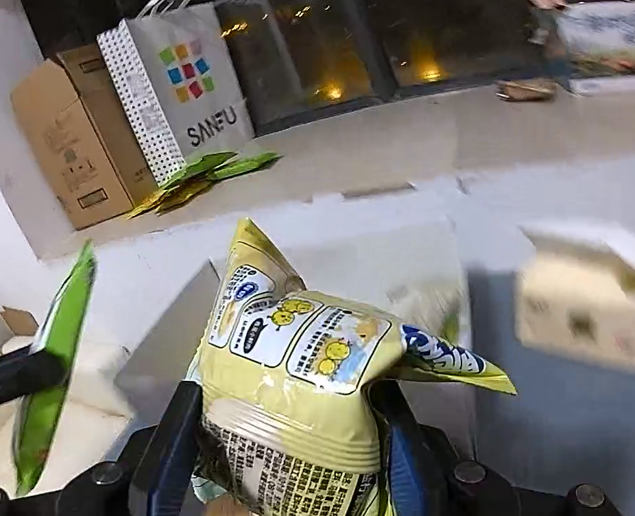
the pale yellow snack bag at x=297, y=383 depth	10 cm
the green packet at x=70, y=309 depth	20 cm
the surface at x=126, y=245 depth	69 cm
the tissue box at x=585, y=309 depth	30 cm
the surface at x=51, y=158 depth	82 cm
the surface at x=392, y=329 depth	11 cm
